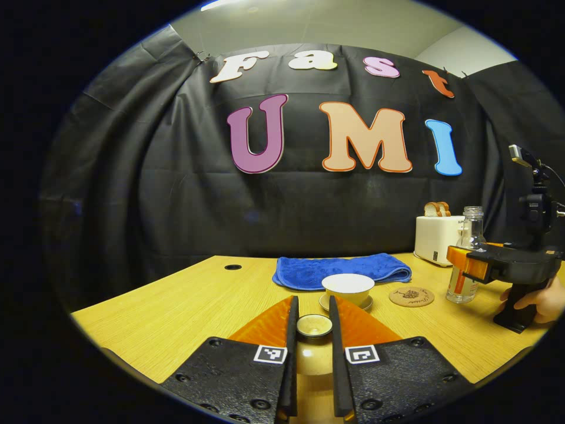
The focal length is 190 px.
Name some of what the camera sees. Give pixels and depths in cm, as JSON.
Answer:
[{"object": "uncovered teacup", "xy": [348, 288], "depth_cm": 24.7}, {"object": "teacup lid", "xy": [315, 326], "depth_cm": 10.6}, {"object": "coaster", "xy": [411, 295], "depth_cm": 25.8}]

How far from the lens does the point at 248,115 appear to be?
2.088ft

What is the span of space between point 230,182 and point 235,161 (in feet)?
0.30

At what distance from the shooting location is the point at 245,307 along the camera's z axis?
288 mm

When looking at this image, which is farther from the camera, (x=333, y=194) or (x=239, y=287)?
(x=333, y=194)

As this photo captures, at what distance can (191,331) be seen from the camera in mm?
194

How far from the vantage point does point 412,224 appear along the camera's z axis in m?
0.58

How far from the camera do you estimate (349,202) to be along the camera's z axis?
0.61 metres

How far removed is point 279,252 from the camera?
67.3 centimetres

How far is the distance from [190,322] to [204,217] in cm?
52.6

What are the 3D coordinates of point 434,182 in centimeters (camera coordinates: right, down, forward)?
(58.4, -13.8, 55.3)

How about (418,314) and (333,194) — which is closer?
(418,314)

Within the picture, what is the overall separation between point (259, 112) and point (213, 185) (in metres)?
0.36

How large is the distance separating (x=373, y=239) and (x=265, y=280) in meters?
0.41

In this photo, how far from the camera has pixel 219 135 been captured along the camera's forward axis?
67.6 cm

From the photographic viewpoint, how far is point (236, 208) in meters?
0.68

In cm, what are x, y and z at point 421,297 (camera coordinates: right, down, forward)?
(24.6, 18.0, 24.1)

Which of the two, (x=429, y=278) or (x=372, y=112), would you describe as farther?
(x=372, y=112)
